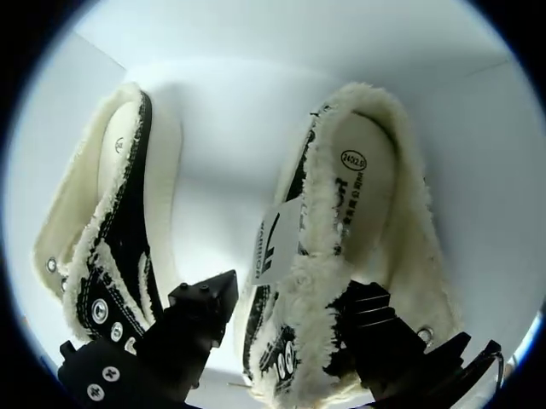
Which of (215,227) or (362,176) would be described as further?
(215,227)

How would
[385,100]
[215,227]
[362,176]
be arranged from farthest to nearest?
1. [215,227]
2. [362,176]
3. [385,100]

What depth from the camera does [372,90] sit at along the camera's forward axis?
0.071m

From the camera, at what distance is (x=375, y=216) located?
0.102 meters

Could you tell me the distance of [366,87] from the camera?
0.070 m

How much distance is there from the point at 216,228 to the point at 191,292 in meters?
0.055

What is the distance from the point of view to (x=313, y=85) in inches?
4.37

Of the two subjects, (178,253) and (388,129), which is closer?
(388,129)

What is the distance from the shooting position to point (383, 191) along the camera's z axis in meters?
0.100

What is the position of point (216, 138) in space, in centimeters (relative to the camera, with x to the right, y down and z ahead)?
(-4.2, -4.9, 11.3)

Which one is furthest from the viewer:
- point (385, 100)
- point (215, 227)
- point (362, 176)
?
point (215, 227)

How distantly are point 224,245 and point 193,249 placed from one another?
0.026 meters

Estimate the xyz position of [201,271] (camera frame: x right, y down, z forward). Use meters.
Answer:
(-0.058, 0.048, 0.124)

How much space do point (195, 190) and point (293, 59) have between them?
0.418 ft

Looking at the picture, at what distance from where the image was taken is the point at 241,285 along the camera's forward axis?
12.6 cm

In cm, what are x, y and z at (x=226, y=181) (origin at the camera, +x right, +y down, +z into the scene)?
(-3.4, -1.9, 11.7)

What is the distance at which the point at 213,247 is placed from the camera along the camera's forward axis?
0.122m

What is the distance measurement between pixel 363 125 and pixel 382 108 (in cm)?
1.8

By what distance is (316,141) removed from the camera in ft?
0.232

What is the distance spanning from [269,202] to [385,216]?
77mm

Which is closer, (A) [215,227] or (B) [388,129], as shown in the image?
(B) [388,129]

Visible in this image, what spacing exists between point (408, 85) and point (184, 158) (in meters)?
0.220

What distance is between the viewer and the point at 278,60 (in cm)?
10.6
